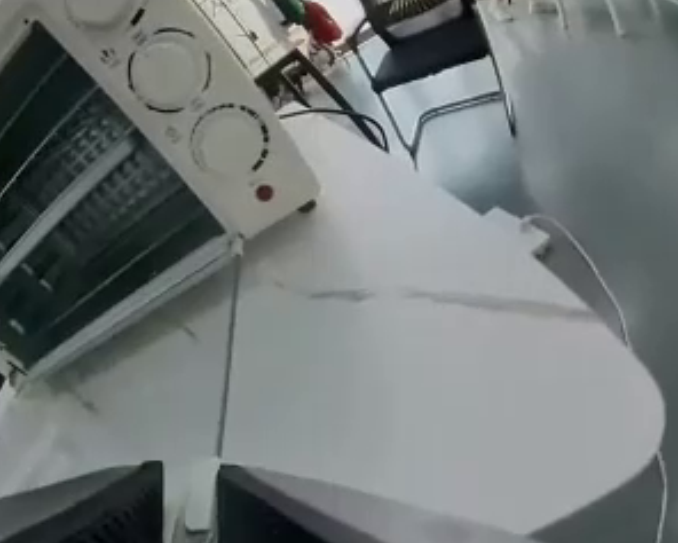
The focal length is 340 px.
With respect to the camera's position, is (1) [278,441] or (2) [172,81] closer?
(1) [278,441]

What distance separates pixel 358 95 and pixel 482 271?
10.599ft

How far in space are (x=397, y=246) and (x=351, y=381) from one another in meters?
0.090

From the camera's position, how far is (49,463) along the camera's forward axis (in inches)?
7.88

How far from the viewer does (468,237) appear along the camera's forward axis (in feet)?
0.655

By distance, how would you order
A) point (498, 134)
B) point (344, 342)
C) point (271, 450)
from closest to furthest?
point (271, 450) → point (344, 342) → point (498, 134)

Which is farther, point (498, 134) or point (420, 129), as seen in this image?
point (420, 129)

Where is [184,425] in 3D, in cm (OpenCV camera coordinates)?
(-8.9, 9.5, 18.5)

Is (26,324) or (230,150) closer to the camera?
(230,150)

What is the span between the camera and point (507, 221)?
4.023 ft

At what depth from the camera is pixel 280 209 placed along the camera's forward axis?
26.1cm

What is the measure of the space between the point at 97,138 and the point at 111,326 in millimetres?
177

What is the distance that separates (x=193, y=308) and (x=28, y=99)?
0.223 metres

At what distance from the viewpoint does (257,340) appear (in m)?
0.215

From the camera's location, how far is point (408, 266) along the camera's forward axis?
204 millimetres

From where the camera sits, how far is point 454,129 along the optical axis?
189.1 cm

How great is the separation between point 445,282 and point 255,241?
0.179 meters

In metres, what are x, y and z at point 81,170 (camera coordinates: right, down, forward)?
(-0.209, -0.093, 0.234)

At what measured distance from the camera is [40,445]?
22.5cm

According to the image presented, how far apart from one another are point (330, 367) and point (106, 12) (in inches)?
9.30

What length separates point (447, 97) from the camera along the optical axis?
7.058 feet

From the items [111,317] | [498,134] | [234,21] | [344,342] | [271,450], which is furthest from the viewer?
[234,21]

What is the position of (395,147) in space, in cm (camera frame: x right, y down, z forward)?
(34.1, -69.7, 206.2)
